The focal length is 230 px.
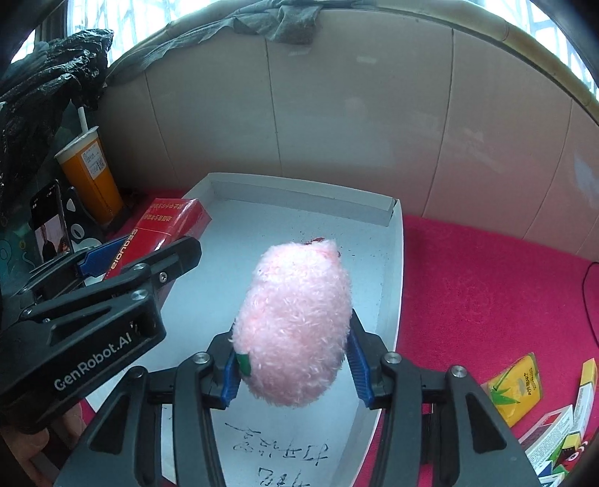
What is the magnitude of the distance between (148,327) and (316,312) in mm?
59

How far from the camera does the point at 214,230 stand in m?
0.275

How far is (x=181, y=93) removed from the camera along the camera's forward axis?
228mm

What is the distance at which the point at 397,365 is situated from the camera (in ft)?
0.220

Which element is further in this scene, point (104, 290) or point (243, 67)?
point (243, 67)

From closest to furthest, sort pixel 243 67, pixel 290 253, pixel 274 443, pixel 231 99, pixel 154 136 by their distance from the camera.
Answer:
pixel 290 253 → pixel 274 443 → pixel 243 67 → pixel 231 99 → pixel 154 136

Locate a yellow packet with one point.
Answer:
(513, 386)

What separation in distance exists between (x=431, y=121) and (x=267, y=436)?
1.075 feet

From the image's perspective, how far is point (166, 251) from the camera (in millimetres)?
105

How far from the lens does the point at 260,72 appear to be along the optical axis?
0.198 meters

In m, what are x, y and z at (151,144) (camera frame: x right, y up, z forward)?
(-0.244, 0.185, 0.301)

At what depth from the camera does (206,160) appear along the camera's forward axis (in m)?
0.307

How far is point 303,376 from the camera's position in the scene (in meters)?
0.072

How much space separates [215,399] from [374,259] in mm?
204

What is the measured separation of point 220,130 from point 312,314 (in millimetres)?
285

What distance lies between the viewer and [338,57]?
6.62 inches

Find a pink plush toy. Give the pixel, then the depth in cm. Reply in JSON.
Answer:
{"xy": [296, 322], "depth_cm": 7.6}

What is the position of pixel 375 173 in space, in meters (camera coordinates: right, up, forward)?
(0.096, 0.099, 0.258)

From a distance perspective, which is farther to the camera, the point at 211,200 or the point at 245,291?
the point at 211,200
